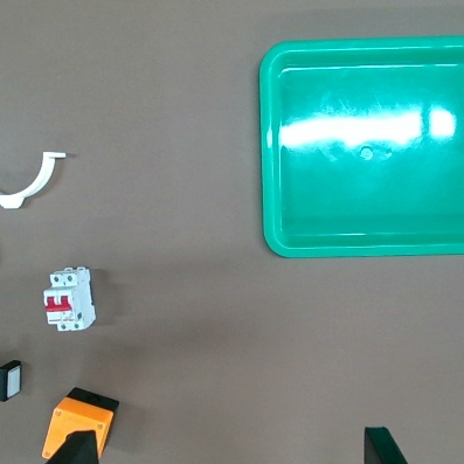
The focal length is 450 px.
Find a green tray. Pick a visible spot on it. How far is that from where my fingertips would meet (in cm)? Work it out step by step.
Where the fingertips would meet: at (231, 436), depth ~ 16.4 cm
Green tray: at (394, 138), depth ~ 58.5 cm
Ahead = object depth - fingertip depth = 58.5 - 16.4 = 42.1 cm
Right of the fingertips ~ 18.4 cm
Down from the fingertips ~ -23.3 cm
Total distance = sqrt(ahead**2 + right**2 + down**2) = sqrt(42.1**2 + 18.4**2 + (-23.3)**2) = 51.5 cm
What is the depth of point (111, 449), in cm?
67.8
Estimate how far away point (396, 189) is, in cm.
59.7
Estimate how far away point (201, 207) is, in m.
0.606
